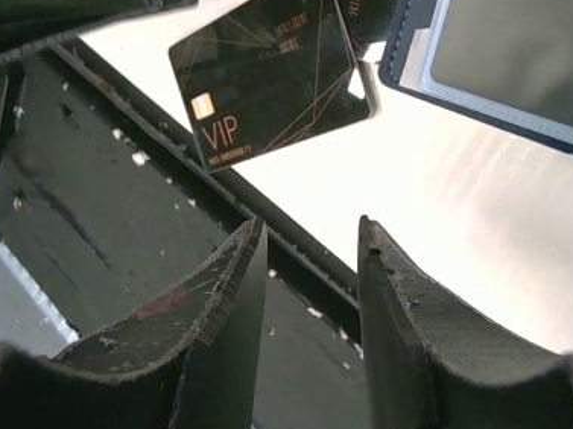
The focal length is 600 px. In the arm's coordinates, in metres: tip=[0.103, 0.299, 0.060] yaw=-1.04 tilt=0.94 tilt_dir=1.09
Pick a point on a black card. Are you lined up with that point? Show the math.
Black card: pixel (271, 79)
Spot straight below the gripper: (407, 201)
Gap right in the picture ≈ -0.054 m
Gap up in the picture ≈ 0.039 m
Picture right, in the arm's axes = (cos(yaw), sin(yaw)) = (cos(-1.04), sin(-1.04)) = (0.506, -0.862)
Picture up, in the arm's axes = (-sin(yaw), cos(yaw)) = (0.862, 0.506)
Move = gap right * picture right + gap up * picture up = -0.054 * (0.506, -0.862) + 0.039 * (0.862, 0.506) = (0.006, 0.066) m
Target = tip + move = (0.103, 0.299) + (0.006, 0.066) = (0.109, 0.365) m
Distance to move = sqrt(0.006^2 + 0.066^2) = 0.066 m
Lined up (within 0.02 m)? 0.066 >= 0.02, so no
